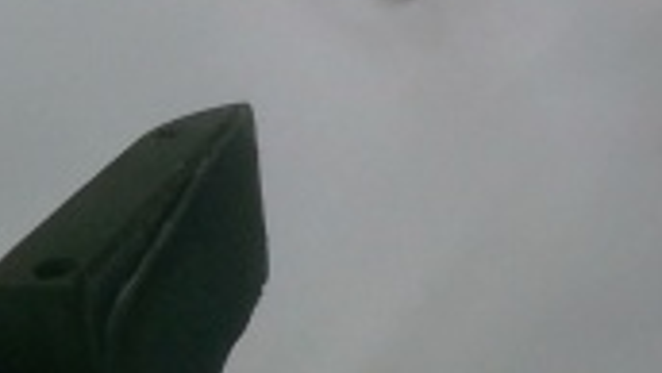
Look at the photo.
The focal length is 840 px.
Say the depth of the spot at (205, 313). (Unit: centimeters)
8.9 centimeters from the camera.
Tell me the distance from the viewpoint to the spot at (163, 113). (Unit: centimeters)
Its depth is about 30.0 centimeters.
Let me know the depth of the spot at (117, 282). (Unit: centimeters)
The spot at (117, 282) sits about 7.5 centimeters away.
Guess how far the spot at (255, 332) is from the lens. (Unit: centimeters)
Looks like 28.0 centimeters.
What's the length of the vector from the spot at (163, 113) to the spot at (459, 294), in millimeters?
Looks like 120 millimeters.
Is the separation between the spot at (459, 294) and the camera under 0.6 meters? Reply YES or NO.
YES.
